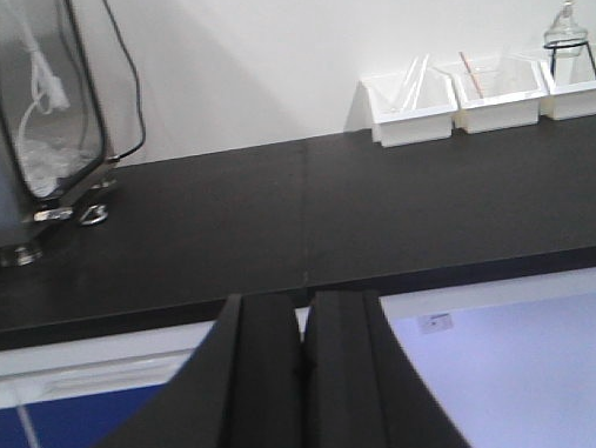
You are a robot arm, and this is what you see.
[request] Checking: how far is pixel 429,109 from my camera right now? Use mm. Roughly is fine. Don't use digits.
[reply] one thousand sixty-two millimetres
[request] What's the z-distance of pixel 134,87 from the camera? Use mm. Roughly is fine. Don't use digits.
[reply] one thousand two hundred sixty-eight millimetres
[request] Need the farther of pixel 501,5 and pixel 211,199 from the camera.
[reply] pixel 501,5
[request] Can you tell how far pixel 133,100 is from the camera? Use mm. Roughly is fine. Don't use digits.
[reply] one thousand two hundred seventy-eight millimetres
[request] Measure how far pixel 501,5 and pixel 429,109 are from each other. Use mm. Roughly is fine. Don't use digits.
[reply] three hundred forty-five millimetres
